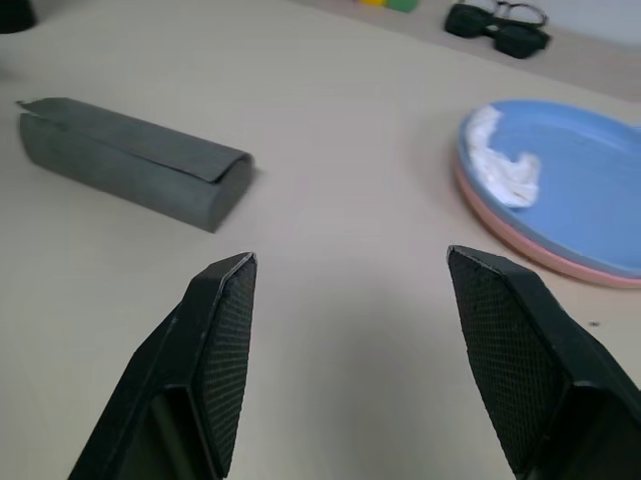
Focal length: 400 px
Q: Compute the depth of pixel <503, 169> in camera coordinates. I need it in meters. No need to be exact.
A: 0.30
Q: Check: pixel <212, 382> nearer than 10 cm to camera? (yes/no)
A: Yes
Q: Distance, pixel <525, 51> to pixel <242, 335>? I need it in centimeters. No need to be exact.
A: 60
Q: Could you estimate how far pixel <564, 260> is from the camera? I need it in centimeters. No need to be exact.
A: 25
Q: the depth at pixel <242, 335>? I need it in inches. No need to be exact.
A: 3
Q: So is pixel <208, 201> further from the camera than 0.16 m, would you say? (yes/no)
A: Yes
